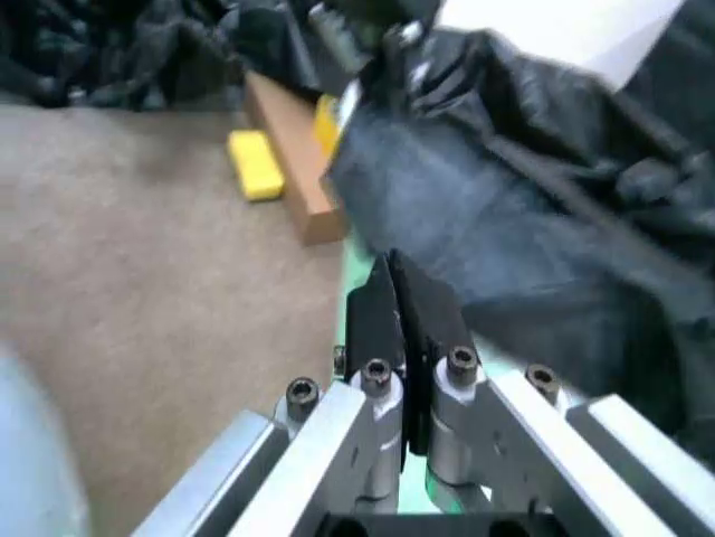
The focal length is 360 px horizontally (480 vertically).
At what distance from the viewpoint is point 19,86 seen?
53.0cm

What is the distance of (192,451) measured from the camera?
1.301ft

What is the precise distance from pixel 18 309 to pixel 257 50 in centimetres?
48.3

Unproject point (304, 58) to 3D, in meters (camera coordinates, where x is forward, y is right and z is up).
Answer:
(0.670, -0.091, 0.298)

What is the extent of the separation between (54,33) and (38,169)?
18.6cm

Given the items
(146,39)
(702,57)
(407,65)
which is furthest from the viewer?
(146,39)

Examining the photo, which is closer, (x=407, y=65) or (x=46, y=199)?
(x=407, y=65)

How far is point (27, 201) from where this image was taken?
1.529ft

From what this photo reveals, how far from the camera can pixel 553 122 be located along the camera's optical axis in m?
0.286

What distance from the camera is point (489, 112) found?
29.9 cm

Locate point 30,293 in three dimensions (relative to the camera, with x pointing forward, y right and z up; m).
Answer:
(0.416, -0.376, -0.019)

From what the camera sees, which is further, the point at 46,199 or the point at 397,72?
the point at 46,199

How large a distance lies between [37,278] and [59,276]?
0.070 feet

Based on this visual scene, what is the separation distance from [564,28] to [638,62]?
3.93 inches

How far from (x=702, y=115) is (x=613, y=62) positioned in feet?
0.400

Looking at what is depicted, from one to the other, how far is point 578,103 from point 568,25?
270 mm

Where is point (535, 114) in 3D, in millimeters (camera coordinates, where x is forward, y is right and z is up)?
(286, 146, 94)

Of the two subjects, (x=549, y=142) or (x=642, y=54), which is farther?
(x=642, y=54)

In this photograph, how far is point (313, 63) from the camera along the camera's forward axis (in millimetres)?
674

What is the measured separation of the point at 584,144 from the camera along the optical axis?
28.5 cm

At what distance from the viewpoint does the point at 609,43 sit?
0.449m

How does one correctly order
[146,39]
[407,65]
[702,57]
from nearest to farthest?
1. [407,65]
2. [702,57]
3. [146,39]

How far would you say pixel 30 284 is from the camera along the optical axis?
420 mm
